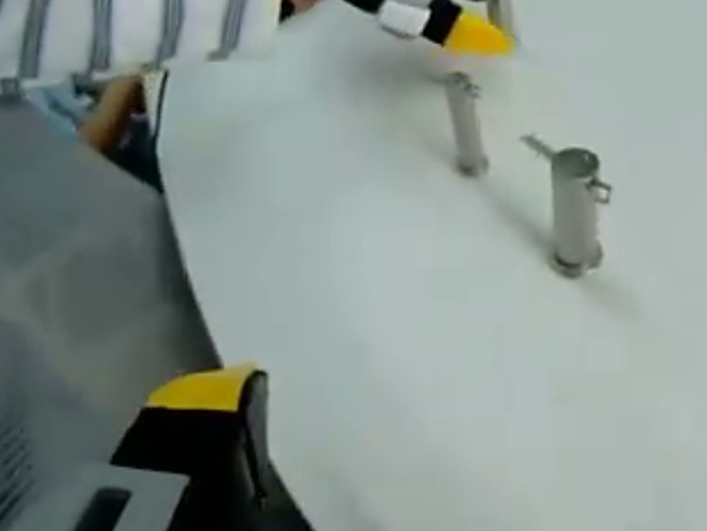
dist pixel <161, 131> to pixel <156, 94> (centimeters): 8.7
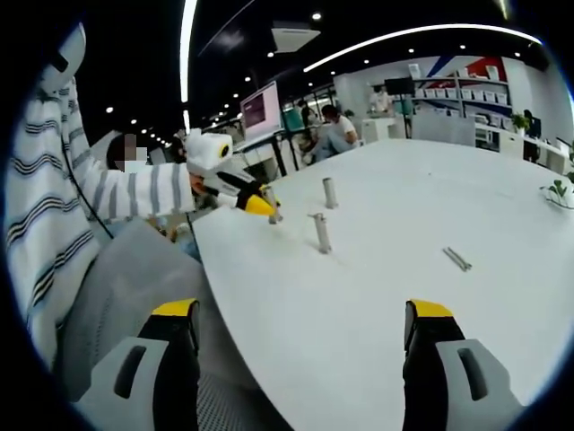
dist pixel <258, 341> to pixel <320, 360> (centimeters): 7.2
